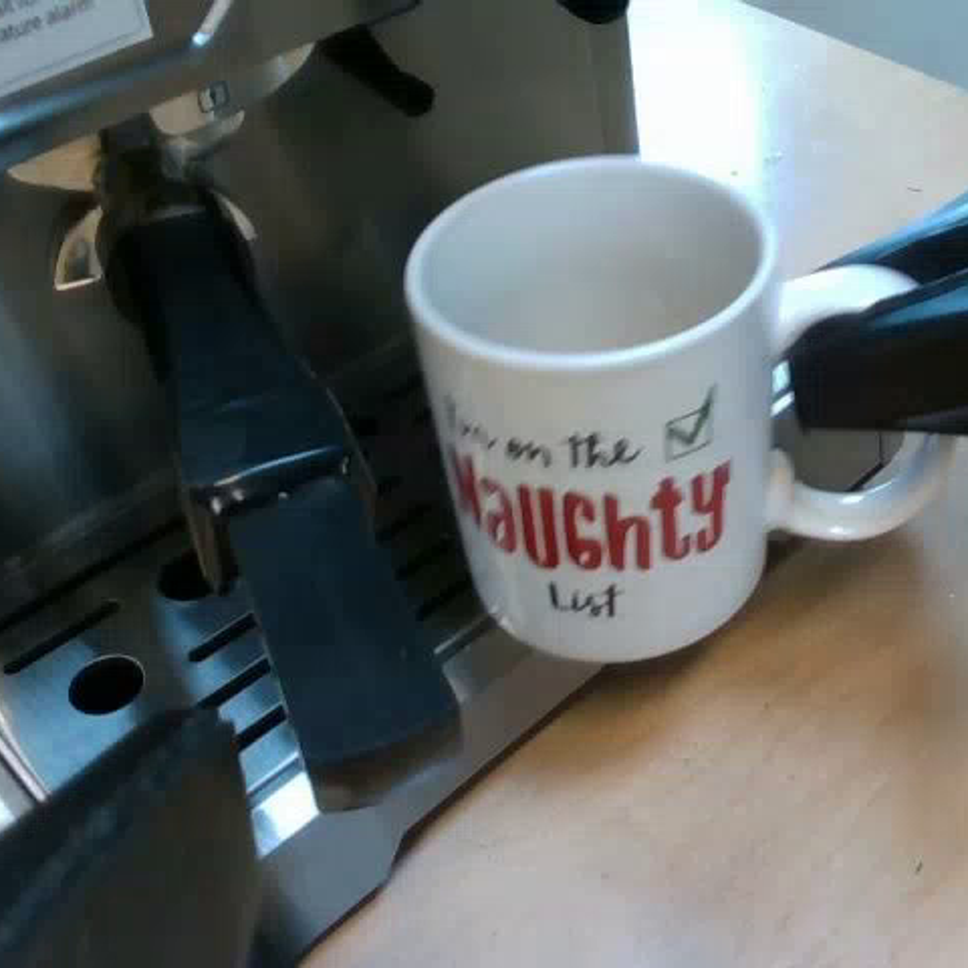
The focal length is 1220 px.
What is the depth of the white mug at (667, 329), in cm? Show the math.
Real size ~ 11.4 cm
Edges: (627, 158), (734, 611)
Size in the image = sqrt((734 - 627)**2 + (611 - 158)**2) = 465 px
Distance = focal length * real size / size in the image = 1220 * 11.4 / 465 = 29.9 cm
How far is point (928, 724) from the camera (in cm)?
37.9
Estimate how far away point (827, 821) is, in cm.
35.7
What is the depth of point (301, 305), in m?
0.379
